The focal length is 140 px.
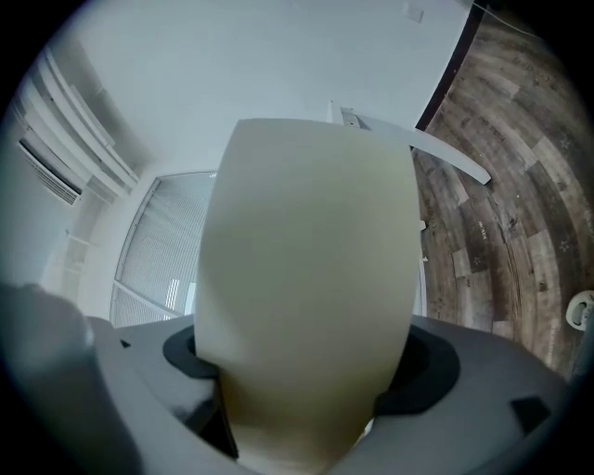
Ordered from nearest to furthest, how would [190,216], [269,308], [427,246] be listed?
[269,308] < [427,246] < [190,216]

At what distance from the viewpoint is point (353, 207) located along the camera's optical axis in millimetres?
51

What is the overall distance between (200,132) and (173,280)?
103.5 cm

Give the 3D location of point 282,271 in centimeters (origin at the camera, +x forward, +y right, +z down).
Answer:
(4.9, -0.5, 1.2)

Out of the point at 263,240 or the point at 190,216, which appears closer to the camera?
the point at 263,240

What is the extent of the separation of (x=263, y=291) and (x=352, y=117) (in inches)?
16.07

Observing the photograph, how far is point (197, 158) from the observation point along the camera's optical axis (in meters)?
0.920

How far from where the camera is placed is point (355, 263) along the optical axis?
0.160 feet

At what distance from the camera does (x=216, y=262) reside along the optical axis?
51 mm

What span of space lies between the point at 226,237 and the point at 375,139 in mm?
83

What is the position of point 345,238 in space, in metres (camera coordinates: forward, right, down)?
(0.050, 0.017, 0.001)

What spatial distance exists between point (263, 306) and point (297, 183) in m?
0.049

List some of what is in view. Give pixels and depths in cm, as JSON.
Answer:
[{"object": "board", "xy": [311, 270], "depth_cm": 4.9}]

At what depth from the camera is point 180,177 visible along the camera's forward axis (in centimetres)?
103.2

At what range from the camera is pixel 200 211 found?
890 mm

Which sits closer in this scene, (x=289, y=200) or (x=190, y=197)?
(x=289, y=200)

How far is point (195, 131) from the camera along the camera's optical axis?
72.8 centimetres

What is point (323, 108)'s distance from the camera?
1.992 ft
